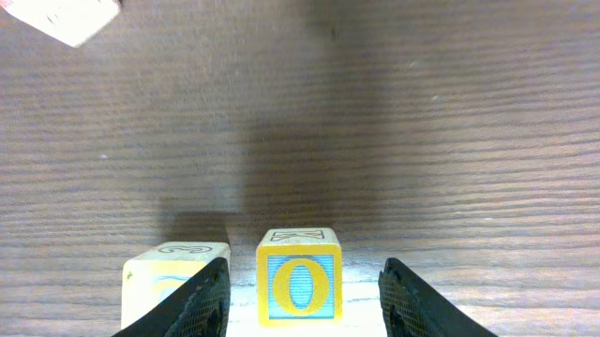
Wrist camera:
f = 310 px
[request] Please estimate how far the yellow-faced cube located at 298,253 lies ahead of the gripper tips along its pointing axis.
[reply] 7 millimetres.
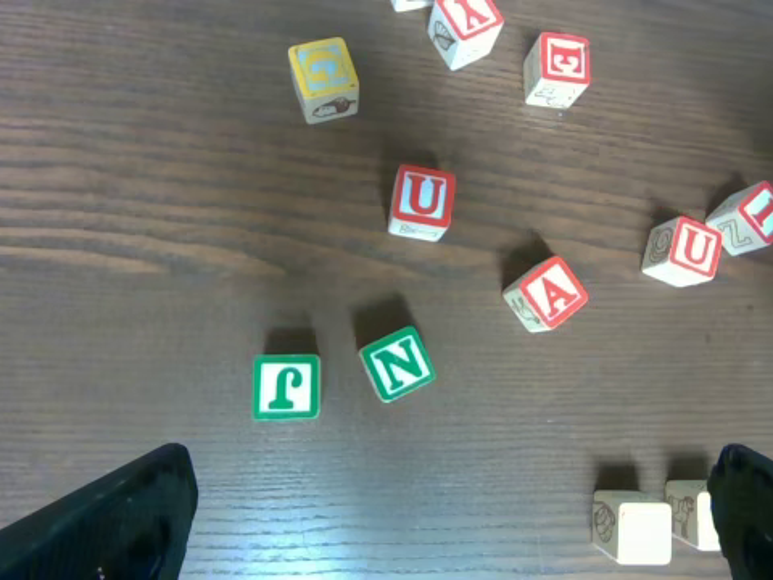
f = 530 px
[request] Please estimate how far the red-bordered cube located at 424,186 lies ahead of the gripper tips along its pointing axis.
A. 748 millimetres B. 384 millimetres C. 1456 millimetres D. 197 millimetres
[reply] D
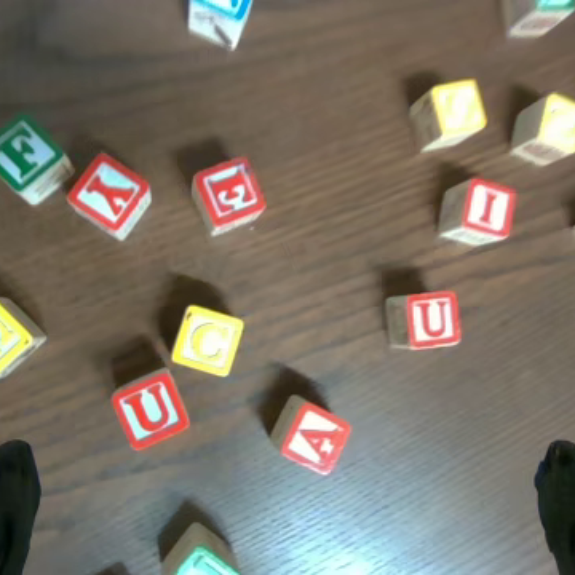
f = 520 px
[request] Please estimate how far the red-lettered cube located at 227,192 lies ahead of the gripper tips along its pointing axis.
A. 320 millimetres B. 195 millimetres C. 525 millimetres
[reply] B
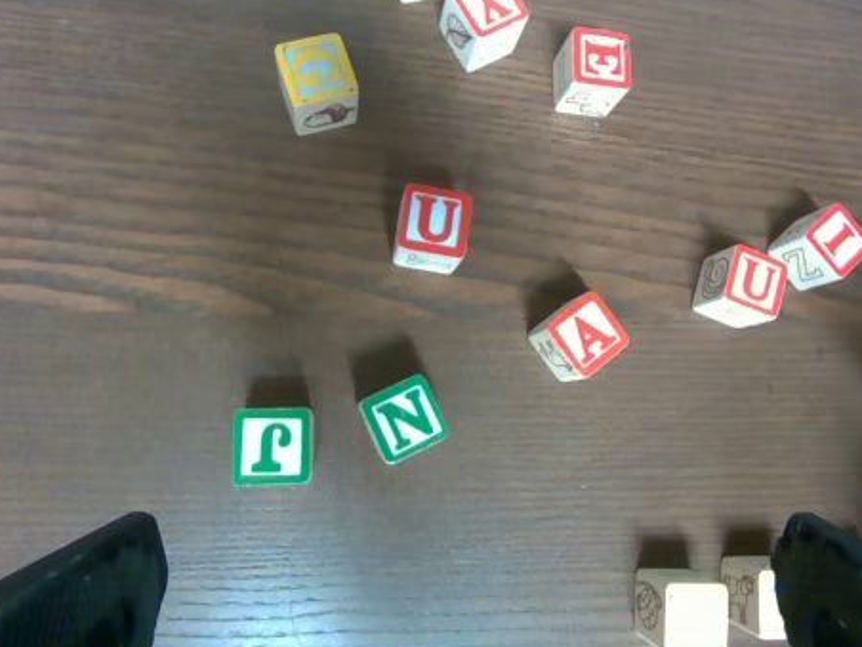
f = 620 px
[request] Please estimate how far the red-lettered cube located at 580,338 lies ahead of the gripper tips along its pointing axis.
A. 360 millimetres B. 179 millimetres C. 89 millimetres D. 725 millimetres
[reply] B
